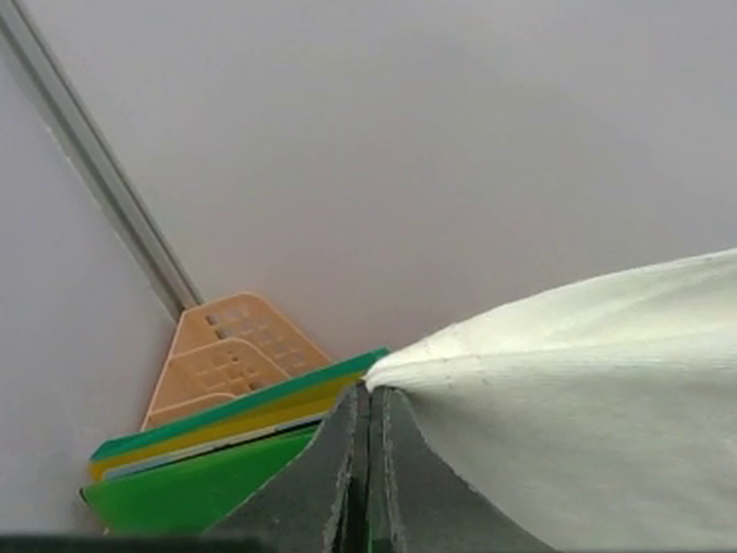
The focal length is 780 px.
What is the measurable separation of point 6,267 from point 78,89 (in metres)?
0.223

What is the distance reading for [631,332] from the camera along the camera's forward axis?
15.7cm

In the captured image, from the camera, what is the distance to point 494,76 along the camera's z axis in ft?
2.431

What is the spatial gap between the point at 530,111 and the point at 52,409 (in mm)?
508

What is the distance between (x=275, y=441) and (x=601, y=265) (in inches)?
18.83

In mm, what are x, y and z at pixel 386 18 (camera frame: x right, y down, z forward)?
(16, -234, 711)

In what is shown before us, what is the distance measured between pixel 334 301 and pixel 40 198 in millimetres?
329

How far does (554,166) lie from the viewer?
791mm

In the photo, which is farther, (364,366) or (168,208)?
(168,208)

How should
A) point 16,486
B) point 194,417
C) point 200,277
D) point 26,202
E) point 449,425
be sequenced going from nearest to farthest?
point 449,425, point 16,486, point 194,417, point 26,202, point 200,277

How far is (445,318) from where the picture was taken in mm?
885

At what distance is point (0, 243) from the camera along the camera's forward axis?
0.595 m

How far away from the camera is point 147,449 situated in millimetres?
574

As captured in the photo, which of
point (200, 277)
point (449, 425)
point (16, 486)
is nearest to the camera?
point (449, 425)

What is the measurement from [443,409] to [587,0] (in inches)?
25.40

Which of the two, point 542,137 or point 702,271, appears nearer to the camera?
point 702,271

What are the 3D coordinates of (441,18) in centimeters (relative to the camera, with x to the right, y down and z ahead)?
(6.7, -23.5, 71.2)

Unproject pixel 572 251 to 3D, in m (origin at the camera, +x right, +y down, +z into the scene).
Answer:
(0.222, -0.027, 0.844)

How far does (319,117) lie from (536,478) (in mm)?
624

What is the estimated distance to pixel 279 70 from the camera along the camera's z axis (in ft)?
2.405

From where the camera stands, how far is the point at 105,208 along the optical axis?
776 mm

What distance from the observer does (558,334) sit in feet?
0.510

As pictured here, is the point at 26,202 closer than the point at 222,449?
No
